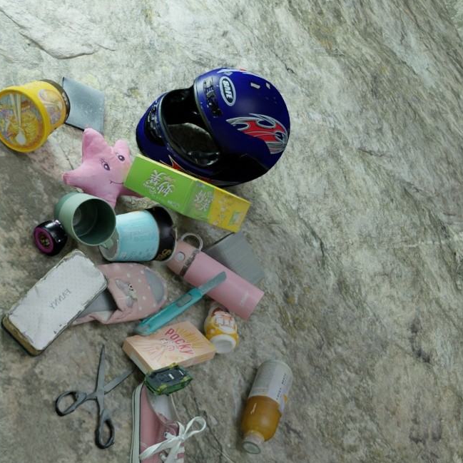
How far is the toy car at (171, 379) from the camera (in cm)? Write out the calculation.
Opposite edges: (148, 389), (188, 370)
Physical size across the line of sight ≈ 7.3 cm
Size in the image = √((188 − 148)² + (389 − 370)²) = 44 px
Focal length ≈ 650 px
Distance from the camera = focal length × physical size / size in the image = 650 × 7.3 / 44 = 107.8 cm
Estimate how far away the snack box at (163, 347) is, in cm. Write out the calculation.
Opposite edges: (131, 360), (206, 338)
Physical size across the line of sight ≈ 13.8 cm
Size in the image = √((206 − 131)² + (360 − 338)²) = 78 px
Distance from the camera = focal length × physical size / size in the image = 650 × 13.8 / 78 = 115.0 cm
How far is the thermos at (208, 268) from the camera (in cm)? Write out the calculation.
Opposite edges: (175, 246), (255, 307)
Physical size across the line of sight ≈ 19.4 cm
Size in the image = √((255 − 175)² + (307 − 246)²) = 101 px
Distance from the camera = focal length × physical size / size in the image = 650 × 19.4 / 101 = 124.9 cm
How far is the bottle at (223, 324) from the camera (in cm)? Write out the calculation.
Opposite edges: (218, 303), (218, 353)
Physical size across the line of sight ≈ 9.6 cm
Size in the image = 353 − 303 = 50 px
Distance from the camera = focal length × physical size / size in the image = 650 × 9.6 / 50 = 124.8 cm
